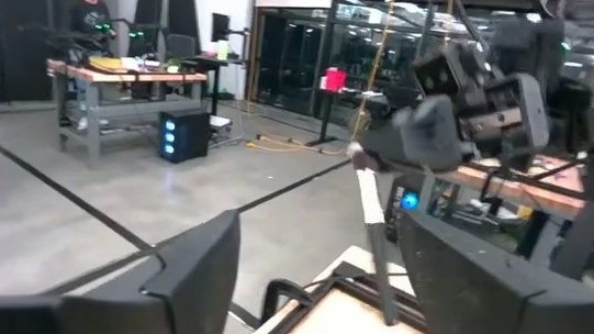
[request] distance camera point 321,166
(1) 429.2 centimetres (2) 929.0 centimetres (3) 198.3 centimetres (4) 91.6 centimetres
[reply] 1
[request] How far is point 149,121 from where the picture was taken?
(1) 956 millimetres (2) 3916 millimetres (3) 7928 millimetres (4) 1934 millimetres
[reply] 2
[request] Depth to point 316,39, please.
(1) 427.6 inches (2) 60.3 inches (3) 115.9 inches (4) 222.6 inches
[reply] 4
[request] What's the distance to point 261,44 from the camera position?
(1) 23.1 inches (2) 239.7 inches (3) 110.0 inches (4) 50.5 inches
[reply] 2
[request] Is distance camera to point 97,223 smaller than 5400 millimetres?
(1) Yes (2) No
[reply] 1
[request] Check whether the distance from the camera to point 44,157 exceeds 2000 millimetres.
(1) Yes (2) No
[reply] 1
